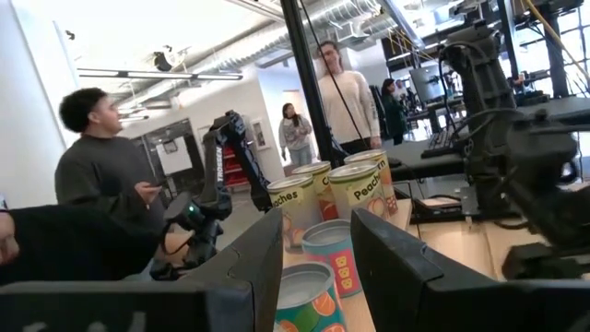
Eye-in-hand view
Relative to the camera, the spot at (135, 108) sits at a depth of 4.9 m.
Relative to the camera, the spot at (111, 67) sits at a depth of 3.8 m.
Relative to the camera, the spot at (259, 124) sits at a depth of 5.3 m.
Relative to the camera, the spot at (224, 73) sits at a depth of 5.2 m.
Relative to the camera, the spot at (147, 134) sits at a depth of 5.1 m.
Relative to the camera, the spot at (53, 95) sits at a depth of 2.5 m.
